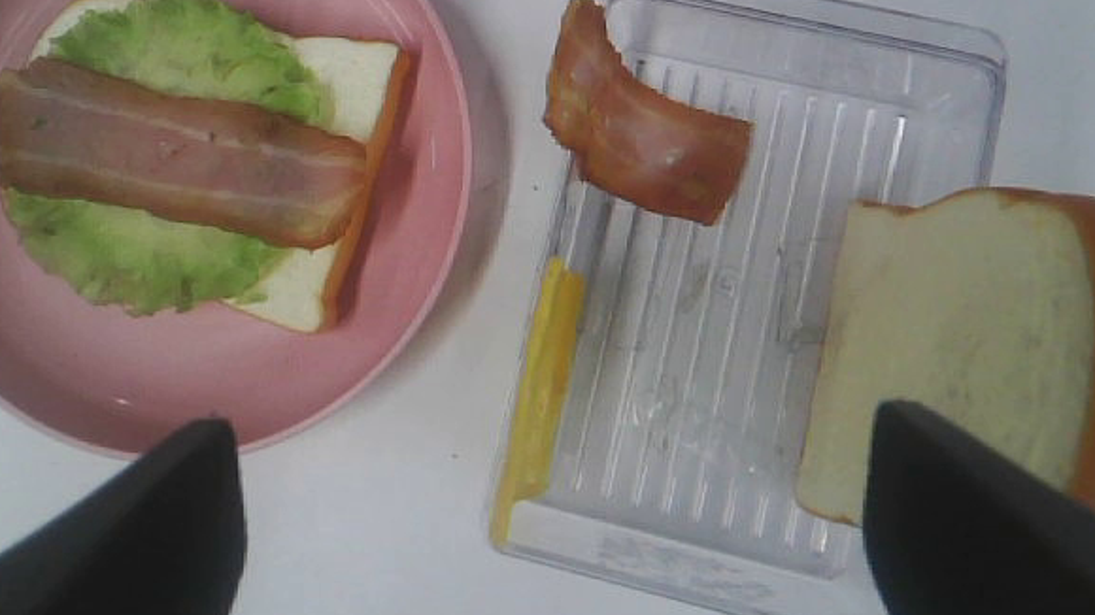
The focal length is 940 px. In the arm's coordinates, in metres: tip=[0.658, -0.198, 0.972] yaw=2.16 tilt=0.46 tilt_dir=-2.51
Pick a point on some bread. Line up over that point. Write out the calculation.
Bread: at (992, 304)
Going straight down, the gripper lands at: (542, 388)
Offset right in the image: about 0.114 m
Offset up in the image: about 0.025 m
Image right, in the arm's axes = (cos(yaw), sin(yaw)) = (cos(2.16), sin(2.16)) = (-0.556, 0.831)
Image up, in the arm's axes = (-sin(yaw), cos(yaw)) = (-0.831, -0.556)
Move = offset right * image right + offset up * image up = 0.114 * (-0.556, 0.831) + 0.025 * (-0.831, -0.556) = (-0.084, 0.081) m
Goal = tip + move = (0.658, -0.198) + (-0.084, 0.081) = (0.574, -0.117) m
Distance to move = sqrt((-0.084)^2 + 0.081^2) = 0.117 m
Already lined up (within 0.02 m)? 0.117 >= 0.02, so no
